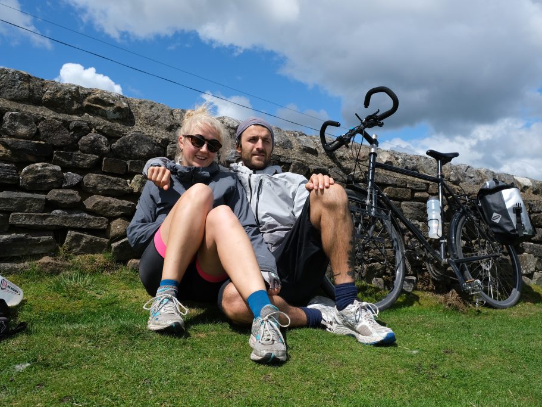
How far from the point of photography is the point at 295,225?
244 centimetres

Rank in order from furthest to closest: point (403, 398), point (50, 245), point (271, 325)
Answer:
1. point (50, 245)
2. point (271, 325)
3. point (403, 398)

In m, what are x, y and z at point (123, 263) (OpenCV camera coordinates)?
(-1.03, 0.42, 3.19)

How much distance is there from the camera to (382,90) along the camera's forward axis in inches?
145

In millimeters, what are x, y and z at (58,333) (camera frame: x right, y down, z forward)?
(-959, 586, 2060)

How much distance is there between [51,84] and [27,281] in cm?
136

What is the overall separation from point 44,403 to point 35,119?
2.10 meters

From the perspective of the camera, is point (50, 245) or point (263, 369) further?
point (50, 245)

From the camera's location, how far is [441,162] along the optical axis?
14.0 ft

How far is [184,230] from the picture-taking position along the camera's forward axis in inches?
86.8

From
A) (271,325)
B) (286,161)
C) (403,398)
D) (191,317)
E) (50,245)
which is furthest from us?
(286,161)

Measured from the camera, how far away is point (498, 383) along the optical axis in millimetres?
1854

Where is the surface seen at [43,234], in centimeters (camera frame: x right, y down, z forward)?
(-148, 20, 296)

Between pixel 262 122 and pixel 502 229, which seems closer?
pixel 262 122

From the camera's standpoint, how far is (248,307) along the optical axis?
86.5 inches

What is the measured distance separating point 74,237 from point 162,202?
0.78 m

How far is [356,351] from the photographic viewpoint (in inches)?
82.2

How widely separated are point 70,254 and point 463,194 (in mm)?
3693

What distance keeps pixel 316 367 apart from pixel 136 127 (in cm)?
230

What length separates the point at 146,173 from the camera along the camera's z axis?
2.69 metres

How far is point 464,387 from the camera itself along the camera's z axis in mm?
1797

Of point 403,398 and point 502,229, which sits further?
point 502,229

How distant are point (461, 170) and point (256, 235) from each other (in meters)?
3.54
